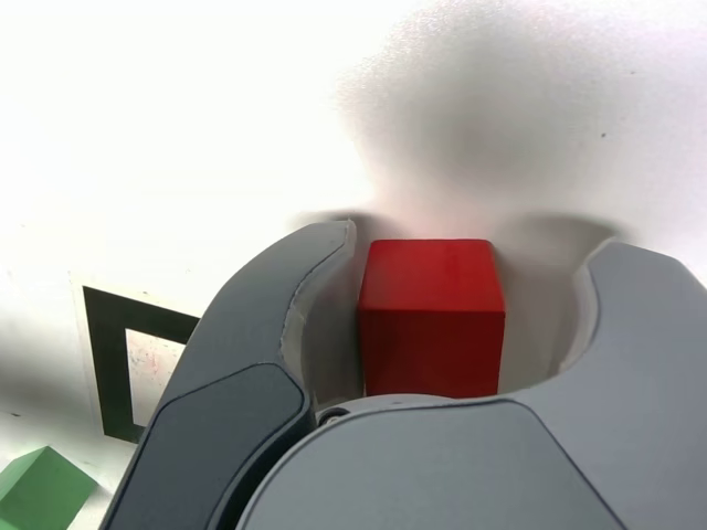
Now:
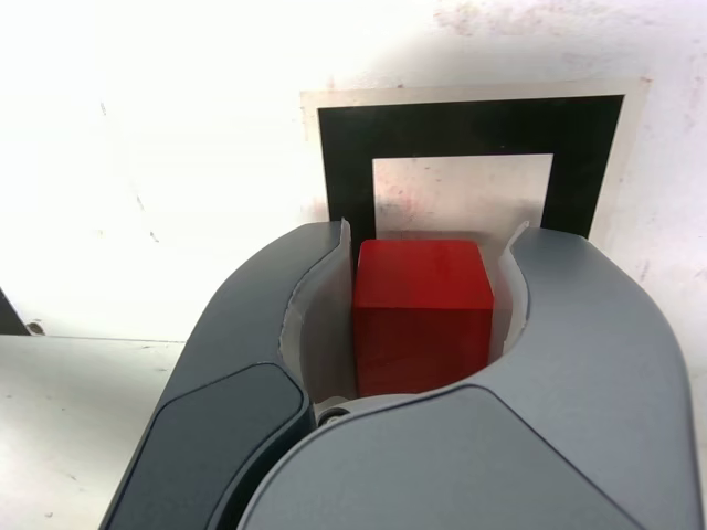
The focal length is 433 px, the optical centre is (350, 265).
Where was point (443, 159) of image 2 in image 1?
[178, 344]
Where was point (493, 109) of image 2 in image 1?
hidden
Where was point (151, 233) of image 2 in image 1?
out of view
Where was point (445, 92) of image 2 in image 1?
[177, 306]
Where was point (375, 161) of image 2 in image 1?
[127, 330]
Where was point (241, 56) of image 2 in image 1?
[23, 236]
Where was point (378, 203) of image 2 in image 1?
[130, 356]
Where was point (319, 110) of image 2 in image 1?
[84, 287]
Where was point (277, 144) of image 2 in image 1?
[51, 297]
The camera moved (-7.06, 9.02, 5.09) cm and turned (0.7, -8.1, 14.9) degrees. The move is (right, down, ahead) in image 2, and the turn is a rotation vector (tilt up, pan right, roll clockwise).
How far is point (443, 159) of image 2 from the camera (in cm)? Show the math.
Match in image 1: (178, 344)
Lens distortion: small
Corrected for the turn = (178, 344) rotated by (-0.7, 8.1, -14.9) degrees = (270, 378)
Shift in y = 378 - 159 = 219 px
Pixels from centre = 378 - 265 = 113 px
Depth = (focal length · move down - pixels from centre · move ahead) / shift = (433 · 9.02 - 113 · 5.09) / 219 = (3905.66 - 575.17) / 219 = 3330.49 / 219 = 15.2 cm
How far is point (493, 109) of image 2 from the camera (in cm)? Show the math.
Match in image 1: hidden, so can't triangulate
Depth by eye ≈ 14.0 cm
